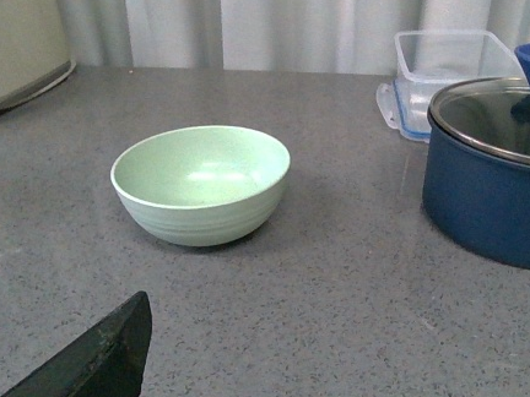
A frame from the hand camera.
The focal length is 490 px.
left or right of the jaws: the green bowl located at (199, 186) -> Left.
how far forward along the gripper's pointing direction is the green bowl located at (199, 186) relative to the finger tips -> 11.8 in.
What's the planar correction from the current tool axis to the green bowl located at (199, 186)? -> Left 3.9 in / down 5.5 in.
